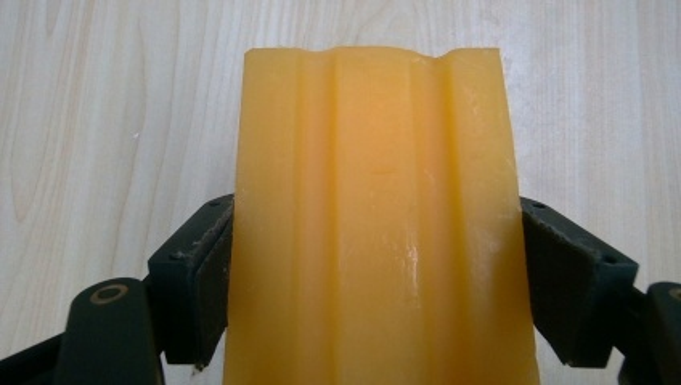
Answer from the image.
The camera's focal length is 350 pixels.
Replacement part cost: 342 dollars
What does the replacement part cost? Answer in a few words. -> 342 dollars
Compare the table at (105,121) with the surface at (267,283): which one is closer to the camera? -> the surface at (267,283)
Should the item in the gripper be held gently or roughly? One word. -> Gently
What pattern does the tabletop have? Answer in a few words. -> pale wood grain
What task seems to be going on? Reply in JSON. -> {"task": "gripping a yellow-orange object"}
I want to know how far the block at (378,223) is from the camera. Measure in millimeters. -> ~76 millimeters
